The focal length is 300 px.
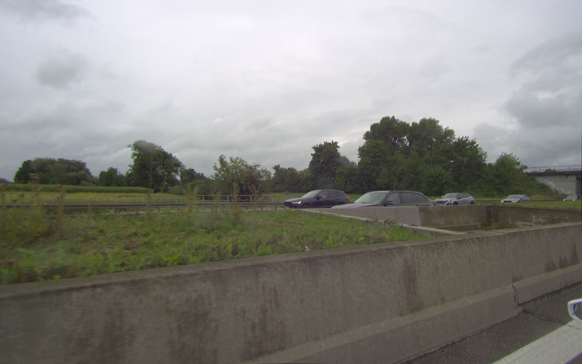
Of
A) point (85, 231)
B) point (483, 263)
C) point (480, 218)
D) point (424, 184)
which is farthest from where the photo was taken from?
point (424, 184)

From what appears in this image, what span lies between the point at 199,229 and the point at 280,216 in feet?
6.76

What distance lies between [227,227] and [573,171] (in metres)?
86.0

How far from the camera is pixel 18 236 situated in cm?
284

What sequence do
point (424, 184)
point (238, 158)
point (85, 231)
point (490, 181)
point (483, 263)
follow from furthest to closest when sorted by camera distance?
point (424, 184)
point (490, 181)
point (238, 158)
point (483, 263)
point (85, 231)

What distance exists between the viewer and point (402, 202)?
35.6ft

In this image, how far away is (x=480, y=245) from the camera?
3508 millimetres

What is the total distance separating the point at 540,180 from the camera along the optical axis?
68.8m

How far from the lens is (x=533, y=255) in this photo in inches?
164

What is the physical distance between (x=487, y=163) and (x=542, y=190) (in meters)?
12.0

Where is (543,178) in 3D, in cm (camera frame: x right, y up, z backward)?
(5733, 117, -6840)

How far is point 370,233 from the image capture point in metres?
3.29

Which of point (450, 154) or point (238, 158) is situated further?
point (450, 154)

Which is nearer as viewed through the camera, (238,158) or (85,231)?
(85,231)

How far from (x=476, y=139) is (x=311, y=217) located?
83386 mm

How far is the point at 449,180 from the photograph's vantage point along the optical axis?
7220cm

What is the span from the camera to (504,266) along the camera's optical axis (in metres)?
3.71

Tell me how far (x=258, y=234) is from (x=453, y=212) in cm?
880

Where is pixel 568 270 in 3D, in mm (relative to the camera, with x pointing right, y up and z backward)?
(4240, -1270, -4599)

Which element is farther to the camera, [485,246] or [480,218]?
[480,218]

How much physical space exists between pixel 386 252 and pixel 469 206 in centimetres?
936

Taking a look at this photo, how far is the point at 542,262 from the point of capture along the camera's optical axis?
14.3 ft

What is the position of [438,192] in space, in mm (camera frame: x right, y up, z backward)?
(35581, -1852, -73312)
